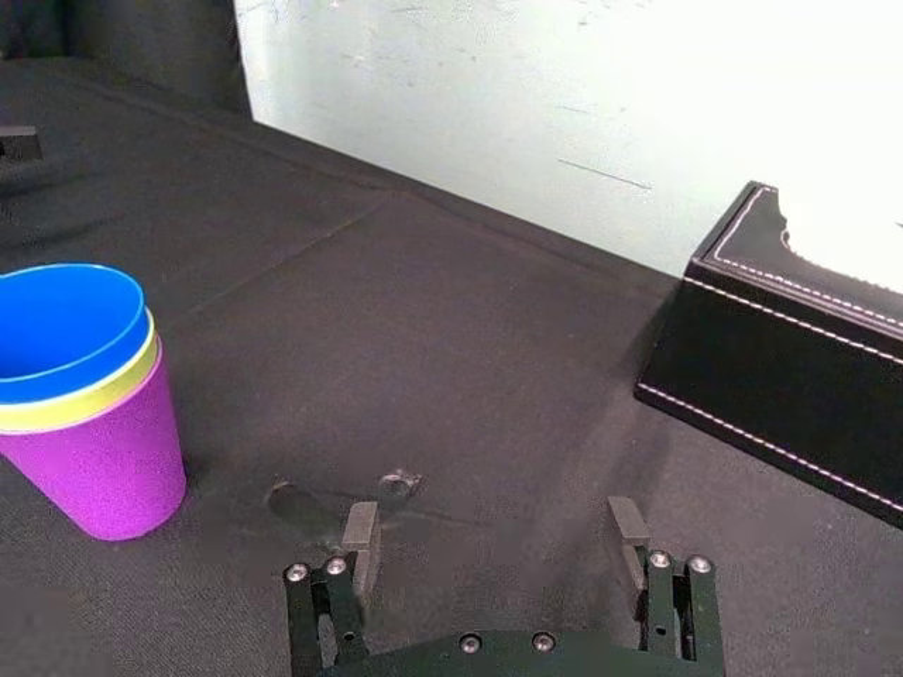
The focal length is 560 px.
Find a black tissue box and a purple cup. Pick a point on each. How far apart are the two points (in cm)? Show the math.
Black tissue box: pixel (776, 356), depth ≈ 26.4 cm
Purple cup: pixel (110, 471), depth ≈ 20.1 cm
Gap in the image plane ≈ 28.2 cm
Depth gap = 26.4 - 20.1 = 6.3 cm
Straight-line distance = sqrt(gap in the image plane^2 + depth gap^2) = sqrt(28.2^2 + 6.3^2) = 28.9 cm
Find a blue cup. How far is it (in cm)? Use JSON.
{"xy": [74, 318], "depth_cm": 21.2}
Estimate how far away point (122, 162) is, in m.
0.505
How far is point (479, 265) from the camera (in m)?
0.422
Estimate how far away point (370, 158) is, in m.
0.899
